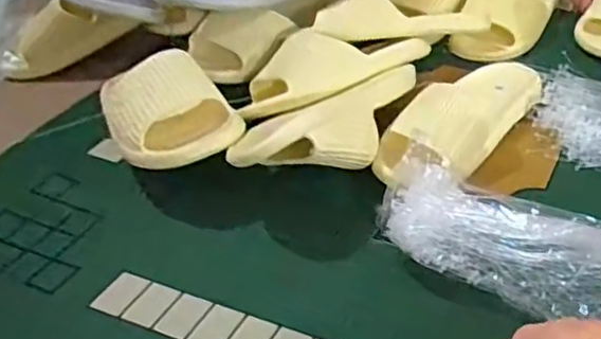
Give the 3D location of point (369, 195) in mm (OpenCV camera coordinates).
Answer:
(72, 26, 633)

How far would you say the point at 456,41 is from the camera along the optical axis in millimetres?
822

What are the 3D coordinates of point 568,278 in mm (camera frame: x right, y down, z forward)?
(217, 89, 473)

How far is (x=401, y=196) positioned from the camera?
21.10 inches

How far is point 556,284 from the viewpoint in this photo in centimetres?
47.3

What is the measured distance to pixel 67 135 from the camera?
78.7 centimetres

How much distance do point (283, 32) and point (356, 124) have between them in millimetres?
272

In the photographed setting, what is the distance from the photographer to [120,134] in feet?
2.23

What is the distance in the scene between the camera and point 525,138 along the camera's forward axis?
644 mm

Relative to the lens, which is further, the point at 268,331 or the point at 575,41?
the point at 575,41

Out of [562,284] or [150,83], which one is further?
[150,83]

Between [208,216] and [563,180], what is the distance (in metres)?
0.35

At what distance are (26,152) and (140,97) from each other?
0.634ft

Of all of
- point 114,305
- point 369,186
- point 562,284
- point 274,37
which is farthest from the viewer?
point 274,37

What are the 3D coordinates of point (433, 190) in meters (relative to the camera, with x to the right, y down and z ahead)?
(0.116, 0.018, 0.535)

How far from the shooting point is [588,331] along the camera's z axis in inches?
13.81

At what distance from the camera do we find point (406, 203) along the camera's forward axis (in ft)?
1.74

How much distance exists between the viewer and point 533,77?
702mm

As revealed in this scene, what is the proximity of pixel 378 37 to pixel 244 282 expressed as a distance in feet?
1.06

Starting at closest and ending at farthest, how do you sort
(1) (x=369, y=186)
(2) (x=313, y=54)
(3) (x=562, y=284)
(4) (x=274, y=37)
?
(3) (x=562, y=284), (1) (x=369, y=186), (2) (x=313, y=54), (4) (x=274, y=37)

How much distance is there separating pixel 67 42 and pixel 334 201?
49.4cm

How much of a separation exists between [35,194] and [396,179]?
1.279ft
